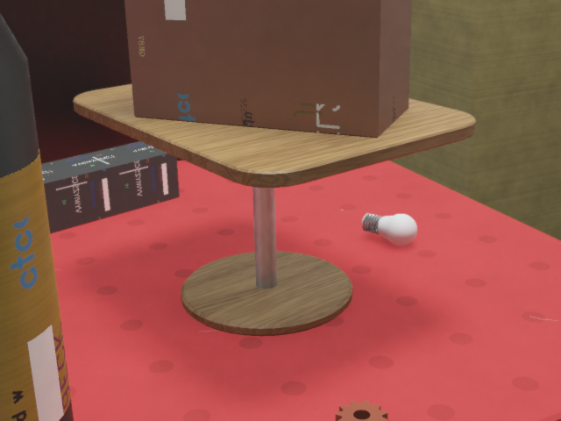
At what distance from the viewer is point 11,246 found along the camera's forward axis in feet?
1.030

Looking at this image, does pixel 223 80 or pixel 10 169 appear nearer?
pixel 10 169

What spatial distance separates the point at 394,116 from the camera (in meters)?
0.457

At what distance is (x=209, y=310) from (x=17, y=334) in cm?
19.7

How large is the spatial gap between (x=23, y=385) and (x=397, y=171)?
502mm

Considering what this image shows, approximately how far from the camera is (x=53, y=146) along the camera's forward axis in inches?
30.33

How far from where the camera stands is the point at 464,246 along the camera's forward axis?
612 mm

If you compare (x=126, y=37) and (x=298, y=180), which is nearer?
(x=298, y=180)

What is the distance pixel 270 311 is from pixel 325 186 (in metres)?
0.252

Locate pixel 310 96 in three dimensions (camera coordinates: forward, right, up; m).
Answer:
(0.439, 0.016, 0.058)

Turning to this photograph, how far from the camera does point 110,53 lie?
29.43 inches

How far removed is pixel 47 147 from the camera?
0.769 m

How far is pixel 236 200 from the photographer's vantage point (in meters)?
0.714

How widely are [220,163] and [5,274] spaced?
0.123m

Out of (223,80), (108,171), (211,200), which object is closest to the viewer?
(223,80)

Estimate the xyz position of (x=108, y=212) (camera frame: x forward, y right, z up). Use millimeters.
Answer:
(681, -138, -2)

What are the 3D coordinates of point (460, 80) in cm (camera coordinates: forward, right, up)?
(222.0, 46.9, 33.9)

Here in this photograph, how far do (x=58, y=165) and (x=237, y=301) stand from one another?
234 millimetres

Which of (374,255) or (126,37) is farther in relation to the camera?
(126,37)

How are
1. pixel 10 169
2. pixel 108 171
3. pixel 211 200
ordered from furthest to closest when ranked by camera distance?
pixel 211 200
pixel 108 171
pixel 10 169

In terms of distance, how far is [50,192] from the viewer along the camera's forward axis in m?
0.644

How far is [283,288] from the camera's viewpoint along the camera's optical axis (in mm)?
537

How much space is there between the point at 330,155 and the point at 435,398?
5.36 inches
